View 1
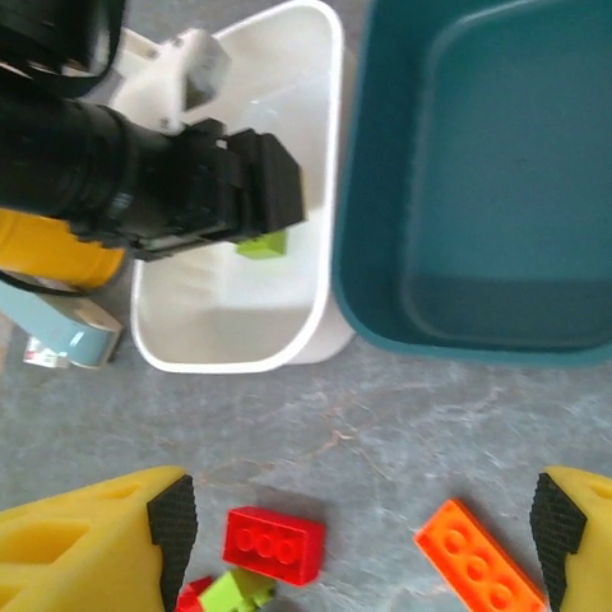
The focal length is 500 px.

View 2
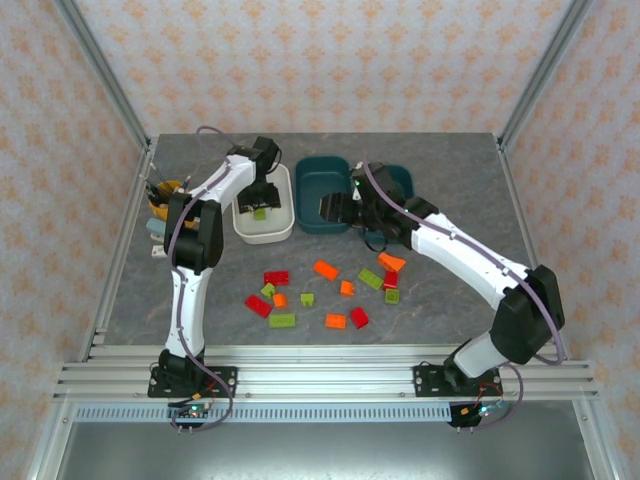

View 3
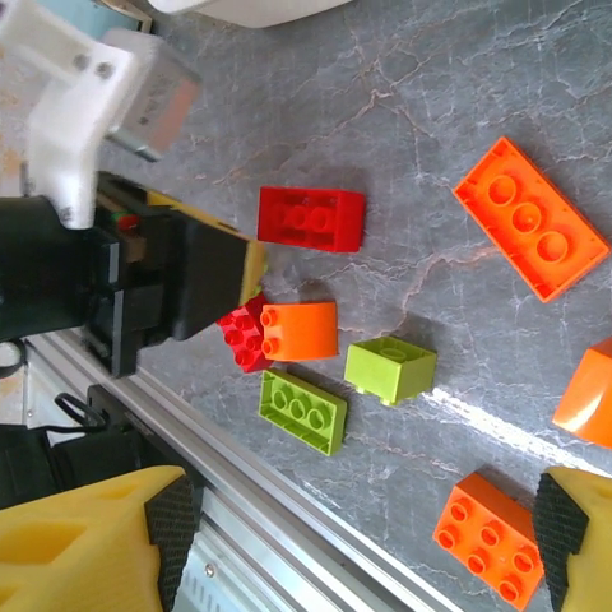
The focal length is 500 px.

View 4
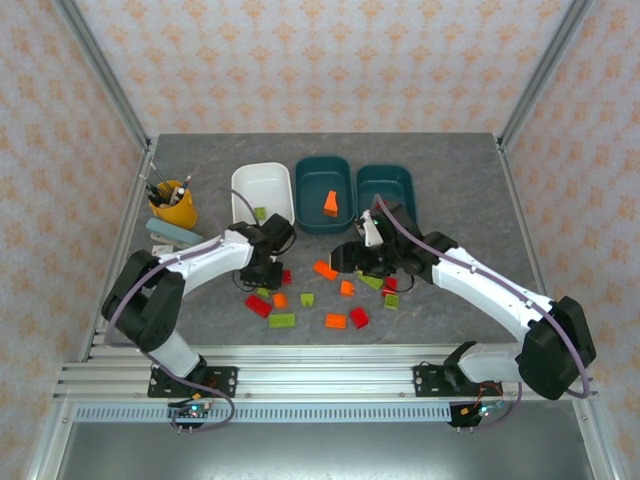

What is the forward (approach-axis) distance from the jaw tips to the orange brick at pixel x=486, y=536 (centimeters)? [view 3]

8.0 cm

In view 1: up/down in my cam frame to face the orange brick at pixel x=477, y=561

Down

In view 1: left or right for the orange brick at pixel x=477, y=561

Right

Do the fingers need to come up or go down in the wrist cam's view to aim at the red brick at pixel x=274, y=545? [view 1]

Down

